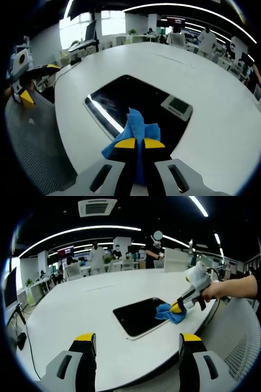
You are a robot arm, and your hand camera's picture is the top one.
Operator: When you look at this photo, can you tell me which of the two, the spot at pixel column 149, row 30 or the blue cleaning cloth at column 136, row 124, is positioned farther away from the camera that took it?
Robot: the spot at pixel column 149, row 30
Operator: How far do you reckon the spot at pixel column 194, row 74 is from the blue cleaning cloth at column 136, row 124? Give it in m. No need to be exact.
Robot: 0.36 metres
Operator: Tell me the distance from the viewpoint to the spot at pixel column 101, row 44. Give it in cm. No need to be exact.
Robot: 410 centimetres
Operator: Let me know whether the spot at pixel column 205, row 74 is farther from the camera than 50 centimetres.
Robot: no
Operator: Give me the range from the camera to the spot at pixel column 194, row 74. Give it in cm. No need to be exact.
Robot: 31 centimetres
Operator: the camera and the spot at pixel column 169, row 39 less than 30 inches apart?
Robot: no
